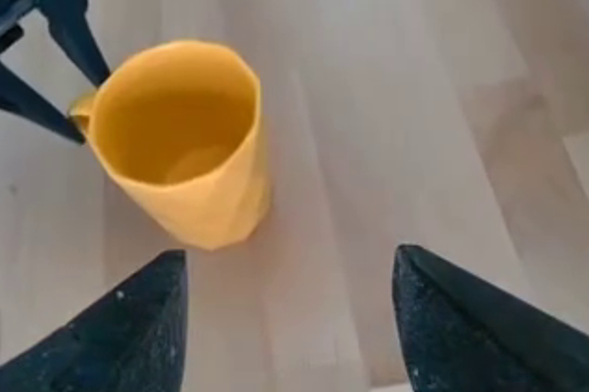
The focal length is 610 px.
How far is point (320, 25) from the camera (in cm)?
42.9
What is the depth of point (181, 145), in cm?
36.8
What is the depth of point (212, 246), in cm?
35.7
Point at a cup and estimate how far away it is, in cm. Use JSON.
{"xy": [170, 119], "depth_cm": 34.8}
